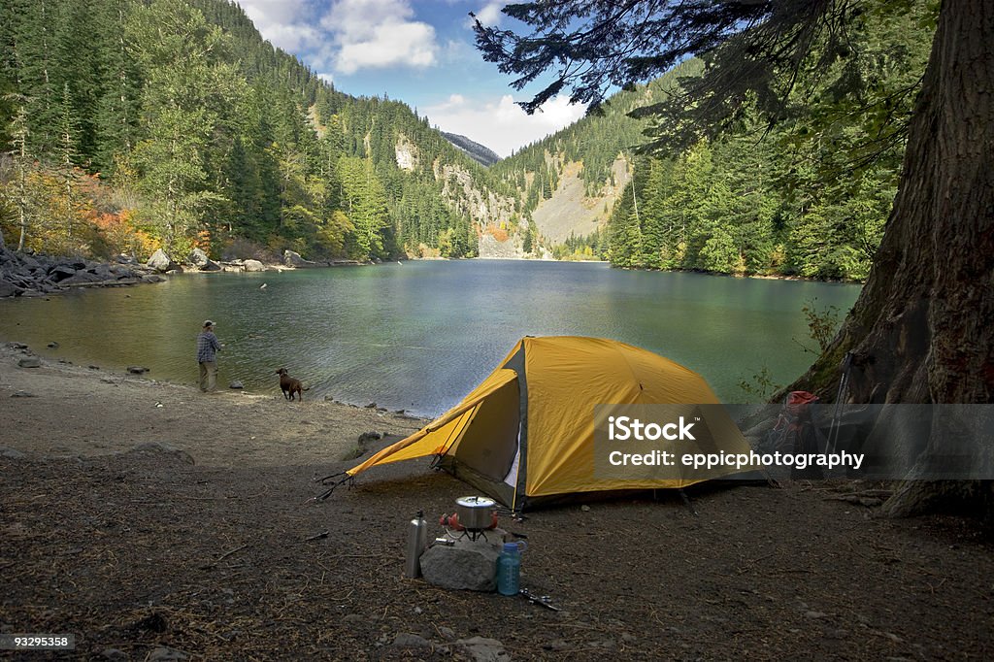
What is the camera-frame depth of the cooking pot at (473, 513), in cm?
382.0
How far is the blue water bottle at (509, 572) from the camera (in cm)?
373.4
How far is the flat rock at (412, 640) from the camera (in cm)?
297.1
